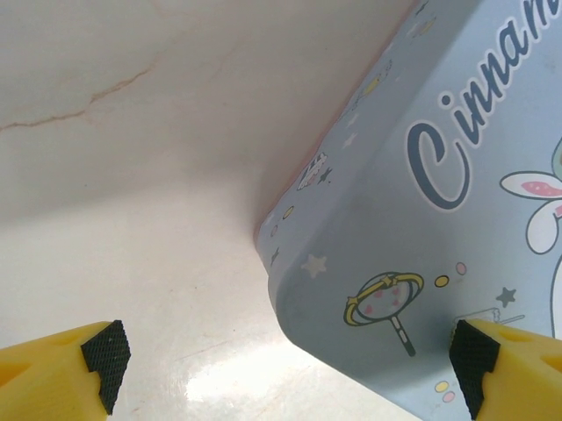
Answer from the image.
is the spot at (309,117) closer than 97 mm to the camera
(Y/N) N
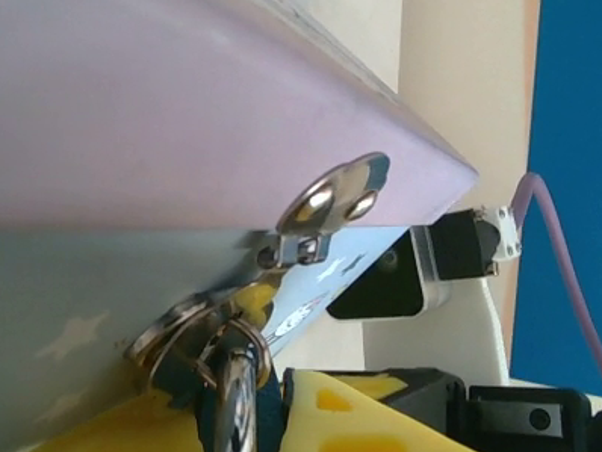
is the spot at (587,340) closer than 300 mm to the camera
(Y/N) N
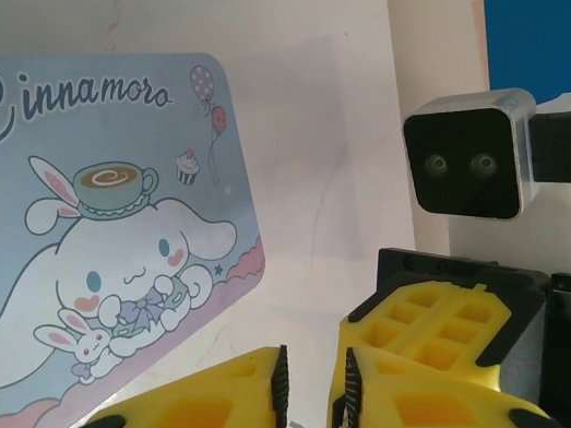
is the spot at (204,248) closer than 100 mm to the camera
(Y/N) N
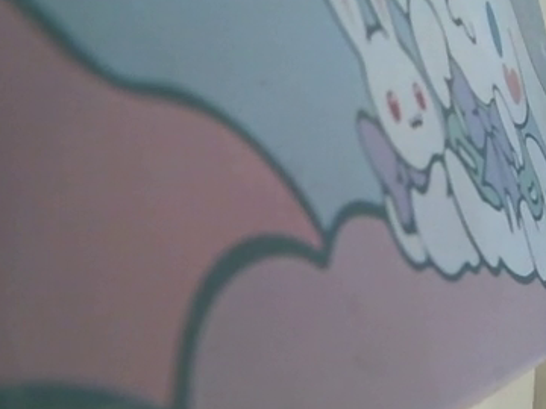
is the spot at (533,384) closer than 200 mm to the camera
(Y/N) N
